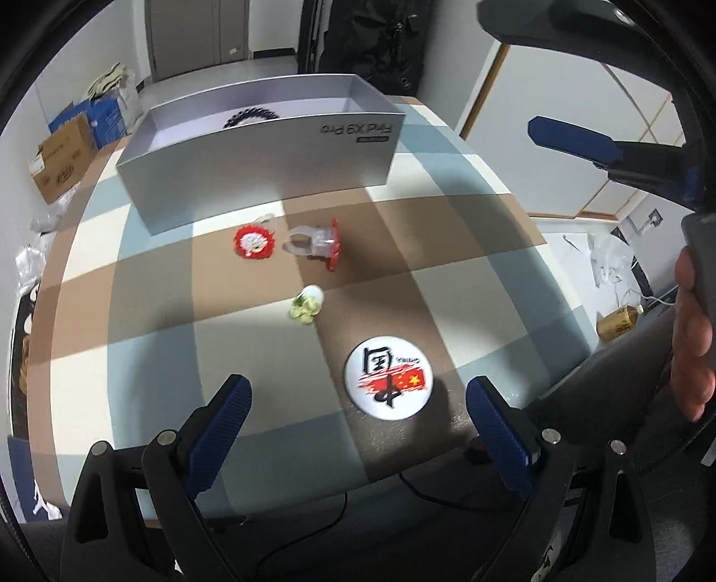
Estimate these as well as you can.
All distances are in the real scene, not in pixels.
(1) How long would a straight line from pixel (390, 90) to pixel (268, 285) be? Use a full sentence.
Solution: Measured in 3D, the distance from pixel (390, 90) to pixel (268, 285) is 46.6 cm.
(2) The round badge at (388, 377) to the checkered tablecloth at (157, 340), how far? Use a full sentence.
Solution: The distance separating the round badge at (388, 377) and the checkered tablecloth at (157, 340) is roughly 12.2 cm.
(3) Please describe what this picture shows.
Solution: A table with a checkered cloth holds an open box, a round white badge and a few small trinkets, with dark gripper fingers visible at the edges of the view.
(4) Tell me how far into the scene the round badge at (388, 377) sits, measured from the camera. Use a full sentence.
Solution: From where the picture was taken, the round badge at (388, 377) is about 12.4 cm away.
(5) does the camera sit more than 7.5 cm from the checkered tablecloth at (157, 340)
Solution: Yes
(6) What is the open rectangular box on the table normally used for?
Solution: Holding or packaging items
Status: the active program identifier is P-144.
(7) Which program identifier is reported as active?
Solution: The active program identifier is P-144.
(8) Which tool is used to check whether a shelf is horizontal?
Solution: A spirit level
